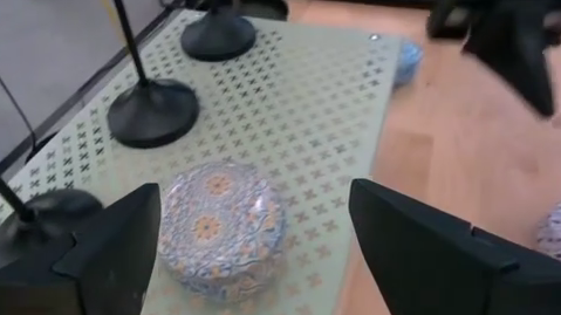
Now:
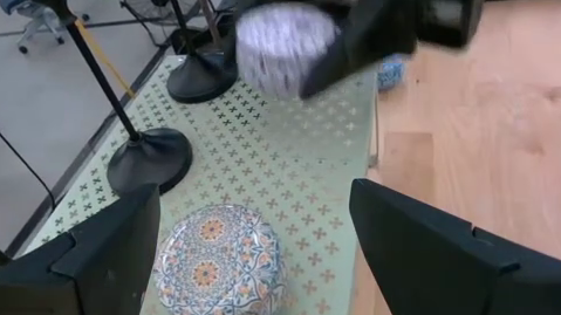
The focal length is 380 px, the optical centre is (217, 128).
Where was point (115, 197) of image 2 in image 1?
[112, 141]
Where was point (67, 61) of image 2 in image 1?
[70, 3]
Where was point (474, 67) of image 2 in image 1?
[485, 82]
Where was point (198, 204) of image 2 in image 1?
[199, 161]
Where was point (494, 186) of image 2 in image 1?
[484, 198]
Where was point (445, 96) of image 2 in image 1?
[452, 103]
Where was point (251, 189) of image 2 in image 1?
[255, 155]
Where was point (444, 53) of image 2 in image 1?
[459, 61]
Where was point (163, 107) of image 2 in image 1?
[174, 59]
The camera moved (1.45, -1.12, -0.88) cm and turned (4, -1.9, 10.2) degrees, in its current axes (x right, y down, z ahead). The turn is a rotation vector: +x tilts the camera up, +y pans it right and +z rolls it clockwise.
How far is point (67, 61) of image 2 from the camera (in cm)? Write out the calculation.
Match in image 1: (70, 3)
Lens distortion: small
Corrected for the turn = (70, 3) rotated by (-4, 1.9, -10.2) degrees = (70, 59)
Shift in x = 70 - 67 = 3 px, too small to triangulate
Depth by eye: about 282.7 cm
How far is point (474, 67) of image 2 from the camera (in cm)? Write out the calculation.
Match in image 1: (485, 82)
Lens distortion: small
Corrected for the turn = (485, 82) rotated by (-4, 1.9, -10.2) degrees = (491, 59)
Shift in x = 491 - 474 = 17 px
Pixels from centre = 491 - 217 = 274 px
Depth = (focal length * move right - pixels from centre * move ahead) / shift = (380 * 1.45 - 274 * (-0.88)) / 17 = (551 - (-241.12)) / 17 = 792.12 / 17 = 46.6 cm
